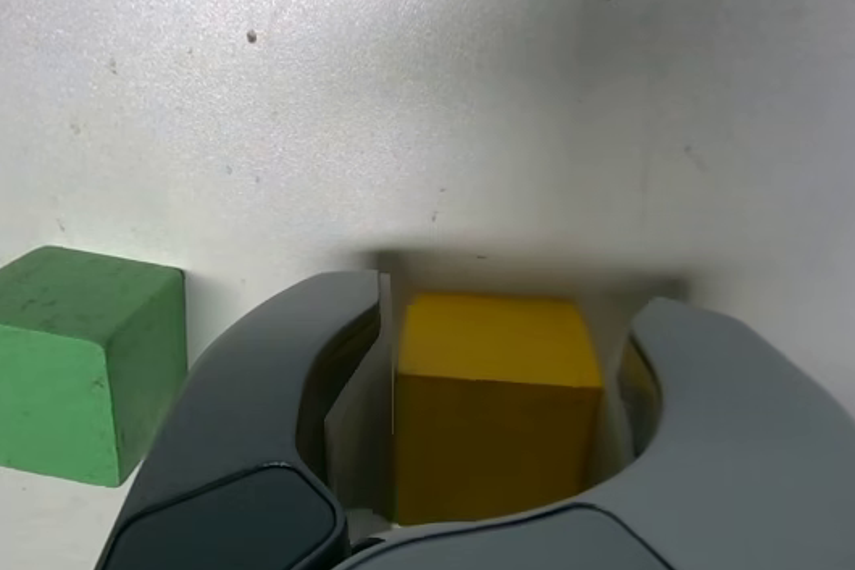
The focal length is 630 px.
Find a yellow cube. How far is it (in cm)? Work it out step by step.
Pixel: (499, 380)
Opposite edges: (396, 409), (597, 409)
Span in the image = 597 - 396 = 201 px
True span ≈ 3.7 cm
Depth = focal length × true span / span in the image = 630 × 3.7 / 201 = 11.6 cm
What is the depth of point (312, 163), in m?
0.140
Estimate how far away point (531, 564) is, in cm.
6.0
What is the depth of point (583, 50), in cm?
12.1
